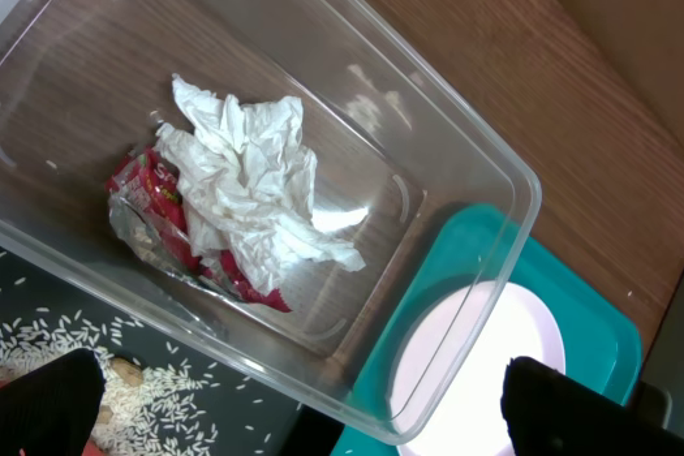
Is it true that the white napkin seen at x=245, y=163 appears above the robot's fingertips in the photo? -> yes
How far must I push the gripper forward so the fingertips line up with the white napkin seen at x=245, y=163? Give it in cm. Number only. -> 18.6
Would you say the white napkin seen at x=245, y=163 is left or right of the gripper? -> left
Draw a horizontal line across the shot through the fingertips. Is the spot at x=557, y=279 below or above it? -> above
